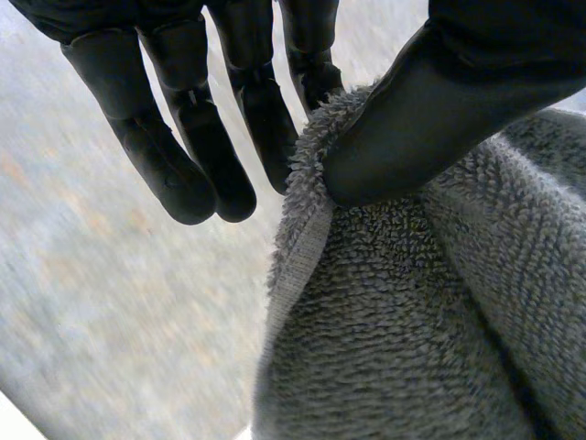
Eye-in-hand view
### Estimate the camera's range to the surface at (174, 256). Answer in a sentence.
The camera is separated from the surface at (174, 256) by 24.6 inches.

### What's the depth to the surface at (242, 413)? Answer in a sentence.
The photo places the surface at (242, 413) at a depth of 25.1 inches.

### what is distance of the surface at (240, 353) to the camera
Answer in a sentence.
The camera sees the surface at (240, 353) at a depth of 25.3 inches.

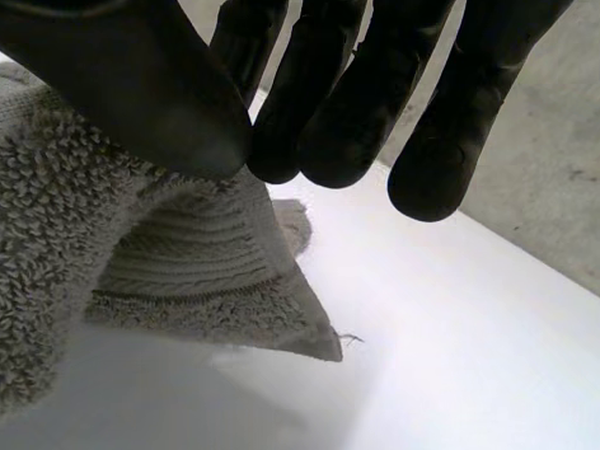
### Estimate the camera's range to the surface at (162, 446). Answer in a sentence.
The camera is separated from the surface at (162, 446) by 7.7 inches.

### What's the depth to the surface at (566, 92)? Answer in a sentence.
The photo places the surface at (566, 92) at a depth of 22.2 inches.

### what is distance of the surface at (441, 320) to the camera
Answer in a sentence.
The camera sees the surface at (441, 320) at a depth of 15.0 inches.

